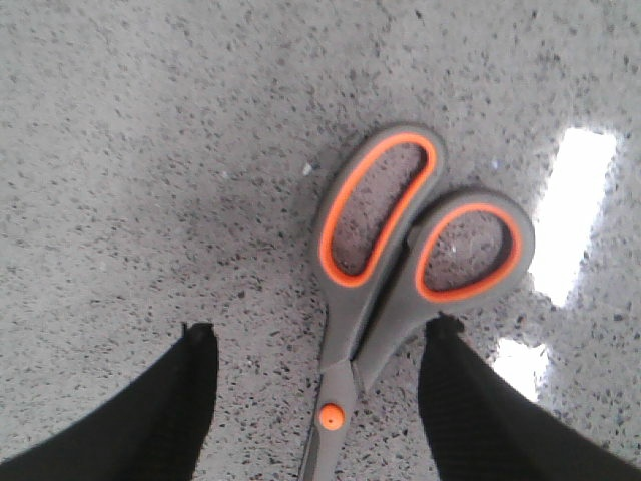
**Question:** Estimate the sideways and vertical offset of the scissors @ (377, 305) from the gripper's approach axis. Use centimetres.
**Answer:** right by 2.4 centimetres / down by 3.1 centimetres

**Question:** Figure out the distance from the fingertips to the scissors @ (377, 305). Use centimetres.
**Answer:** around 8.8 centimetres

